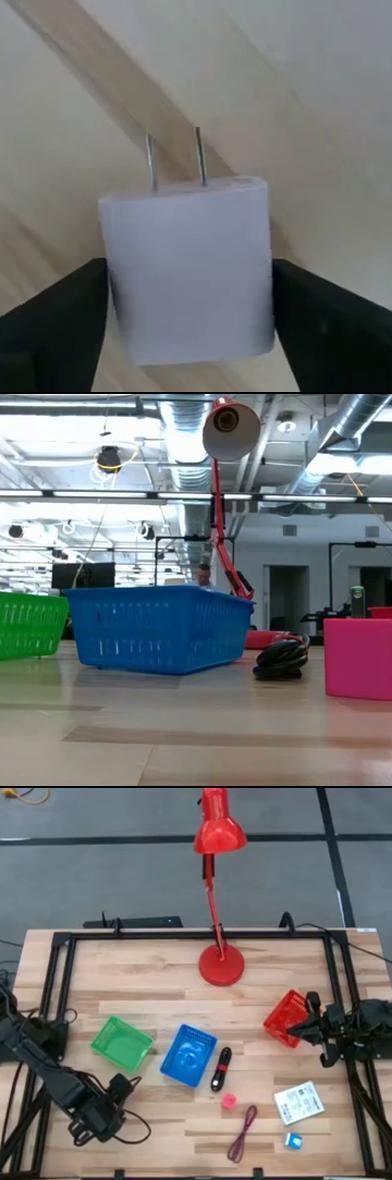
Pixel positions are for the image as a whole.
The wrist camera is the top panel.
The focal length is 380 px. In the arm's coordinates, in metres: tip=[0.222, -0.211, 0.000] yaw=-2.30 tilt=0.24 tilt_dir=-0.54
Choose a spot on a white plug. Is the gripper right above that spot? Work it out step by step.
White plug: pixel (187, 269)
Where the gripper would land: (192, 277)
Gap right in the image ≈ -0.002 m
Gap up in the image ≈ 0.007 m
Image right, in the arm's axes = (cos(yaw), sin(yaw)) = (cos(-2.30), sin(-2.30)) = (-0.666, -0.746)
Image up, in the arm's axes = (-sin(yaw), cos(yaw)) = (0.746, -0.666)
Move = gap right × image right + gap up × image up = -0.002 × (-0.666, -0.746) + 0.007 × (0.746, -0.666) = (0.007, -0.003) m
New position = tip + move = (0.222, -0.211) + (0.007, -0.003) = (0.229, -0.214) m
Distance to move = √(0.007² + (-0.003)²) = 0.008 m
Lined up (within 0.02 m)? 0.008 < 0.02, so yes
